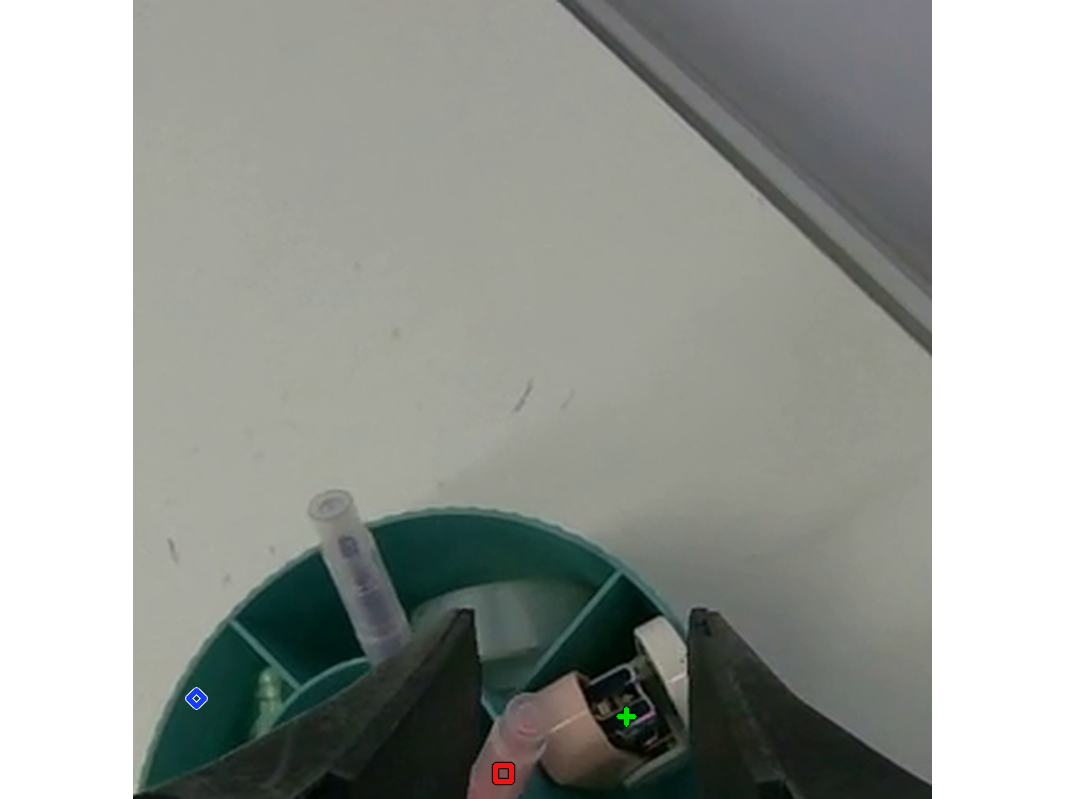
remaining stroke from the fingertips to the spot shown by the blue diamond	0.039 m
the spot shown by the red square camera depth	0.197 m
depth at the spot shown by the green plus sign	0.215 m
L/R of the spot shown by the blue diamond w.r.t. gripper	left
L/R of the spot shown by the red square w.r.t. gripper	left
